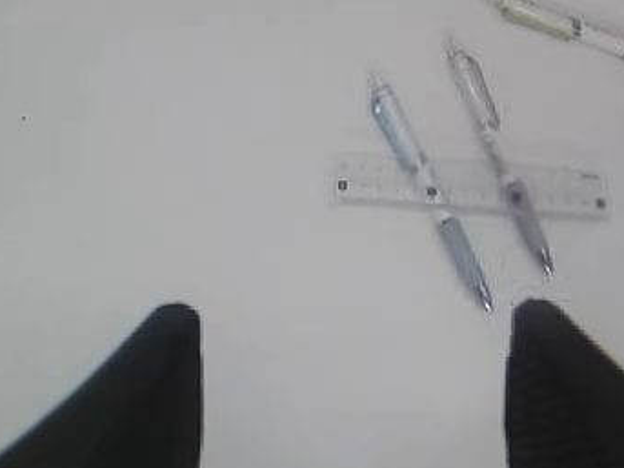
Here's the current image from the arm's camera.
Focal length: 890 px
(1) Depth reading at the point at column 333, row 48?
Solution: 49.9cm.
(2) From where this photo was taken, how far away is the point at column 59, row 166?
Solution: 46.6cm.
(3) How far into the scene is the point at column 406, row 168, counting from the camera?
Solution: 49.5cm.
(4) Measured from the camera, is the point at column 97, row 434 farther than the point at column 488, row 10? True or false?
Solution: False.
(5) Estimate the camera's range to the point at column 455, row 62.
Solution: 50.6cm.
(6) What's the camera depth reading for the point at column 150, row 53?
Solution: 48.1cm.
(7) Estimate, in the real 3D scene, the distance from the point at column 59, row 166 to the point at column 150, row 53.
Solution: 7.7cm.
